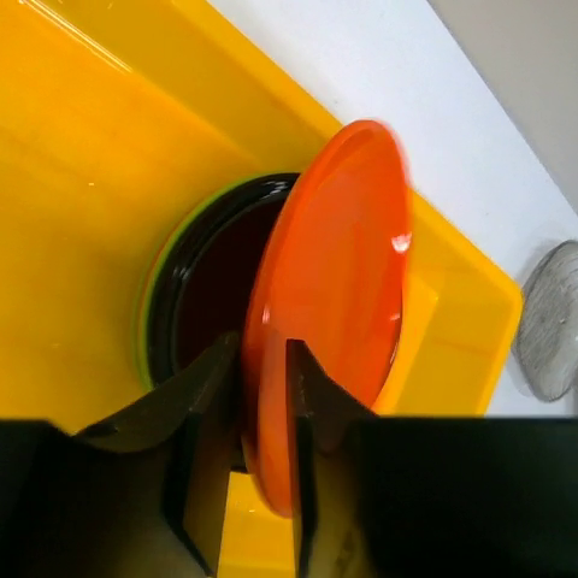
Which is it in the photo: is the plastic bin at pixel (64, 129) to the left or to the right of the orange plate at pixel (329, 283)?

left

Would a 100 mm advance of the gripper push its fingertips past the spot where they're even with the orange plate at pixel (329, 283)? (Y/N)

Y

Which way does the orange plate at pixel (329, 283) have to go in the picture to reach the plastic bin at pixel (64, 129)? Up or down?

up

